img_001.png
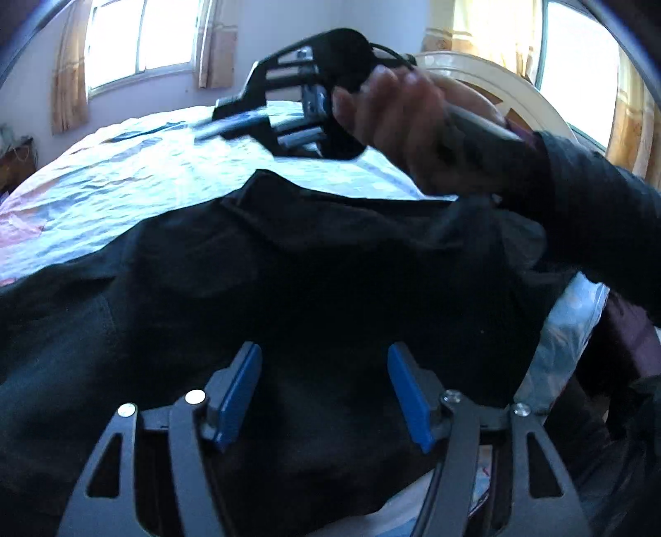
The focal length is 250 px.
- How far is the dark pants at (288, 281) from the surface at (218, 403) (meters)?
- 0.088 metres
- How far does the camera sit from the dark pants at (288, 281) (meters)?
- 0.145 metres
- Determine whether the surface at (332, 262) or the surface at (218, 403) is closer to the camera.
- The surface at (218, 403)
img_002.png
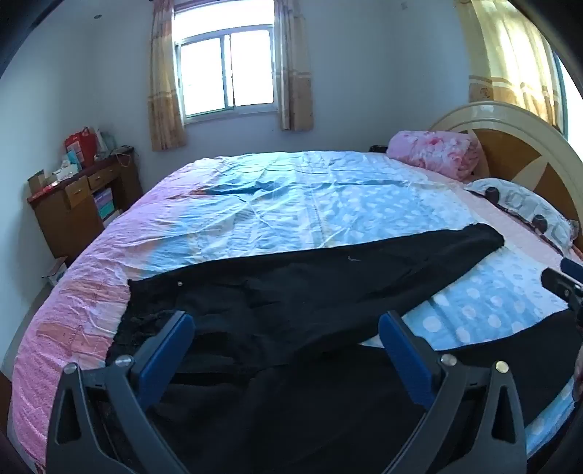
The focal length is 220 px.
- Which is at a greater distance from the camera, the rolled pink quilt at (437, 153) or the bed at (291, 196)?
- The rolled pink quilt
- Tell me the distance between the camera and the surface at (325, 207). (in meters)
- 0.609 metres
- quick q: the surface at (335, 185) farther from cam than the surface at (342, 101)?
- No
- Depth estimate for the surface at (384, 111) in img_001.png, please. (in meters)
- 0.118 metres
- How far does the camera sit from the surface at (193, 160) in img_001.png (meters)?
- 0.321 metres
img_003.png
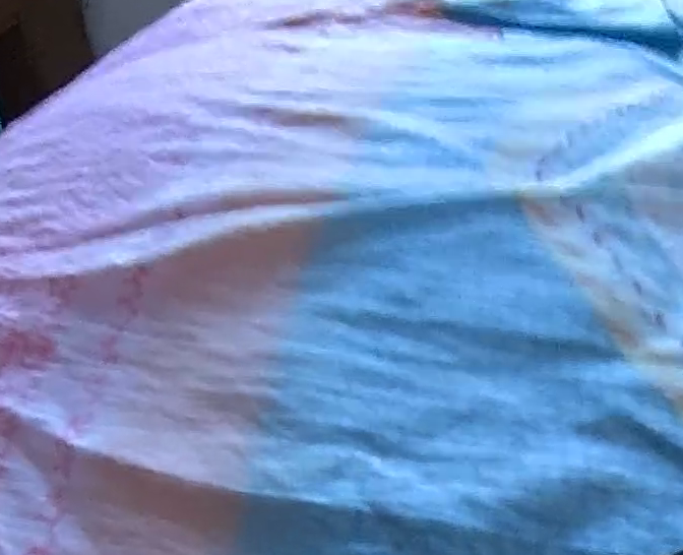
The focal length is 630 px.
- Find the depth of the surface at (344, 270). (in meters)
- 0.190 metres
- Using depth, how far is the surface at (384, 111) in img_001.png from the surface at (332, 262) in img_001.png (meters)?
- 0.098 metres
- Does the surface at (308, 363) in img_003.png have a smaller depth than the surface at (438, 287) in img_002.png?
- Yes
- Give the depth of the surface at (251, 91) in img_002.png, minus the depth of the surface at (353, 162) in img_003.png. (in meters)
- 1.635 metres
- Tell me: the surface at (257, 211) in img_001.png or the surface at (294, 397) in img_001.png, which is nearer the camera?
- The surface at (294, 397) in img_001.png
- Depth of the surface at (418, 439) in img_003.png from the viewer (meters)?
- 0.145 metres
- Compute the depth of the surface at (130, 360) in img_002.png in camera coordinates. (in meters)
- 0.061 metres
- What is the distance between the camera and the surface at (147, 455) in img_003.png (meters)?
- 0.143 metres
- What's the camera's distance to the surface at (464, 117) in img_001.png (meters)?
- 0.098 metres
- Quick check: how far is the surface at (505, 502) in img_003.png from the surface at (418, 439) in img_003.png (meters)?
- 0.026 metres
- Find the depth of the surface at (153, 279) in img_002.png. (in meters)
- 0.346 metres
